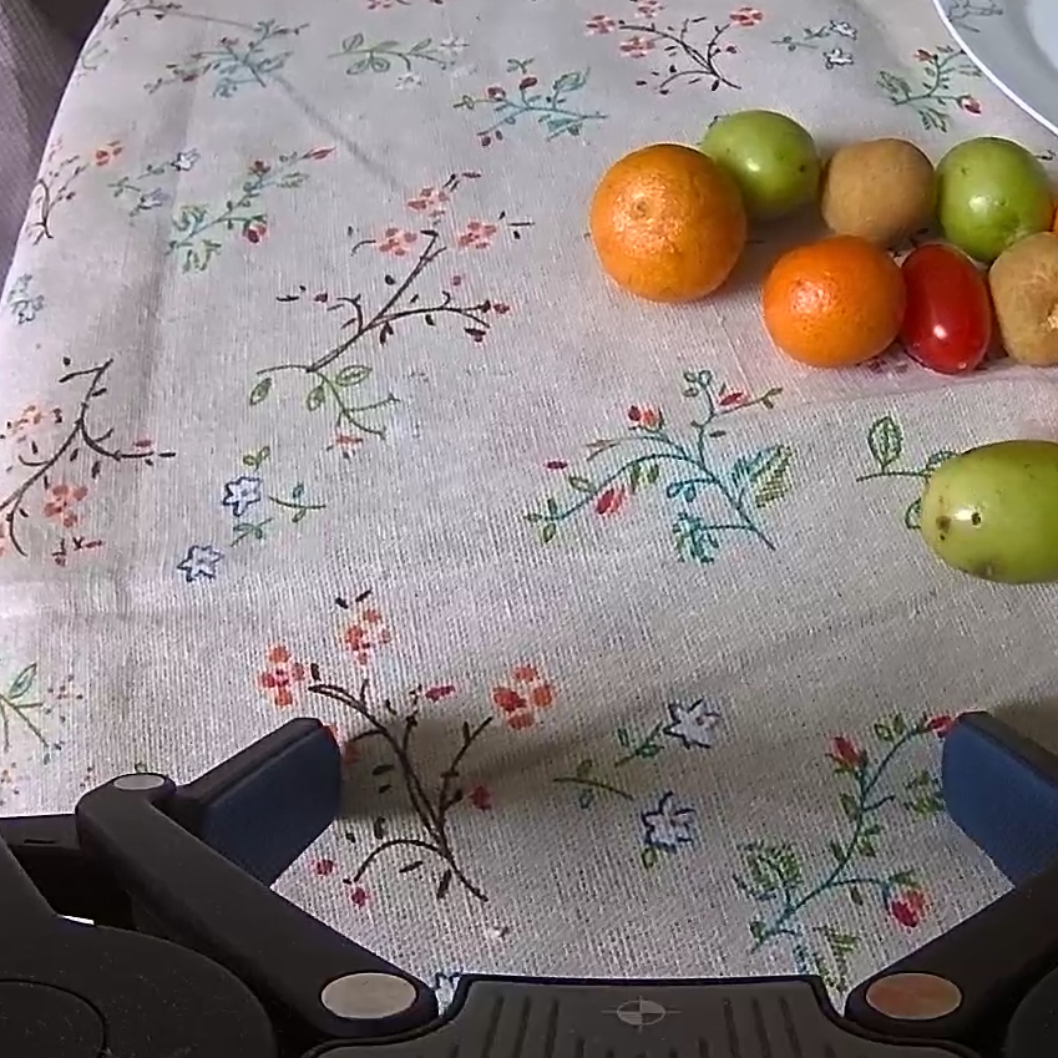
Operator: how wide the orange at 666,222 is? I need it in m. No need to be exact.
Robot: ~0.03 metres
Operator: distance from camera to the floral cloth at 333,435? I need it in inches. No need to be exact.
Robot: ~8 inches
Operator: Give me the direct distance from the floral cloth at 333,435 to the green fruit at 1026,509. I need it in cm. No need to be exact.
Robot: ~14 centimetres
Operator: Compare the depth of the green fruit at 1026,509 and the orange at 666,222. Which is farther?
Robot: the orange
